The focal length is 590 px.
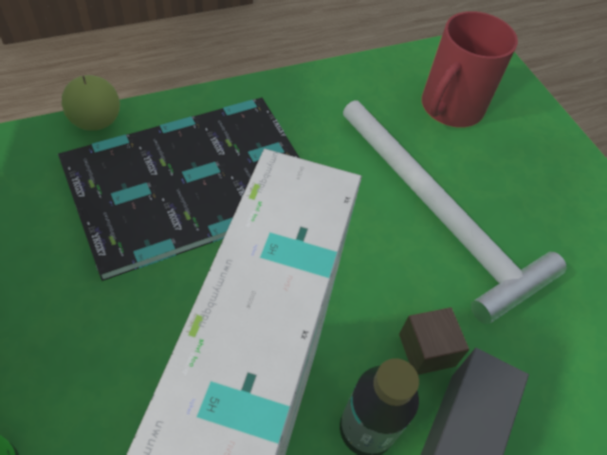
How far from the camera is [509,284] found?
1.915 feet

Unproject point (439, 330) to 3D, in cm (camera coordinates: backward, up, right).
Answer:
(-53.0, -9.3, 12.3)

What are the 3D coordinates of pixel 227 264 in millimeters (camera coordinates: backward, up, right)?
(-299, -19, -39)

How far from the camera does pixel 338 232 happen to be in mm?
316

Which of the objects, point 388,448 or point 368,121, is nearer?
point 388,448

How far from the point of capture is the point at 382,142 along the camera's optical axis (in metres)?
0.682

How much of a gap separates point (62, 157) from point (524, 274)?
506 millimetres

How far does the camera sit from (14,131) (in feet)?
2.213

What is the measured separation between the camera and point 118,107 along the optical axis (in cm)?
67.1

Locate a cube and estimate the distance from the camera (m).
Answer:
[433, 340], 0.523 m

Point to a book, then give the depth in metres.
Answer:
[168, 184], 0.635 metres

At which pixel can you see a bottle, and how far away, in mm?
(380, 408), 424 mm

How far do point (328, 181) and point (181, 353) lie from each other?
0.420 feet

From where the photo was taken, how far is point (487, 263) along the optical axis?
1.991 feet

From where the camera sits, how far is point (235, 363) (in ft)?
0.886

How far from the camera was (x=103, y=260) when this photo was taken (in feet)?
1.889

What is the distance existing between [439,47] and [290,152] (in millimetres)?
216

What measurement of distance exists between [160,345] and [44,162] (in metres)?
0.263

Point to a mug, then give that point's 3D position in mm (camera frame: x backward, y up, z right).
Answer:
(468,68), at (-666, 181, 187)

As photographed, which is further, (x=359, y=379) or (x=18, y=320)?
(x=18, y=320)

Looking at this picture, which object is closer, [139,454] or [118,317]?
[139,454]
